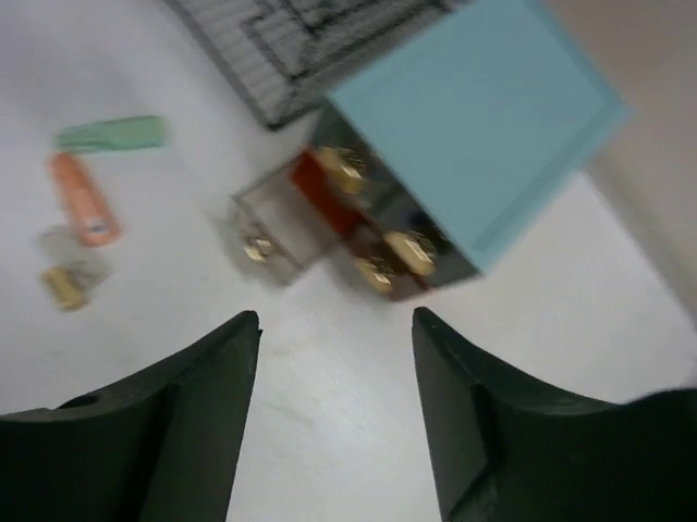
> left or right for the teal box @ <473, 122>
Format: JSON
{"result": "right"}
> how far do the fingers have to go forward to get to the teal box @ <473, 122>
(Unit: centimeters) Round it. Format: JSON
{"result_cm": 21}
